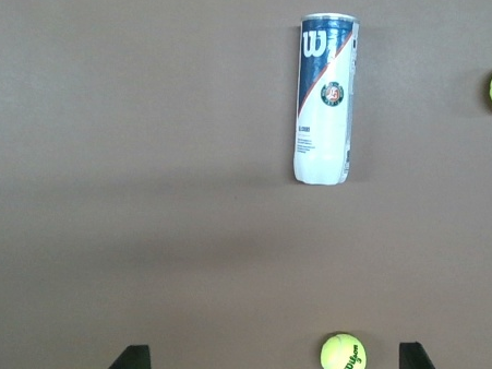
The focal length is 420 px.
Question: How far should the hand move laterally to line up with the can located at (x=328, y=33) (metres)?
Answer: 0.045 m right

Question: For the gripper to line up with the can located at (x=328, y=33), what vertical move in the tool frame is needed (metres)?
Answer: 0.215 m up

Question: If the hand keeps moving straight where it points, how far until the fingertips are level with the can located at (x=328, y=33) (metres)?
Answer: ~0.371 m

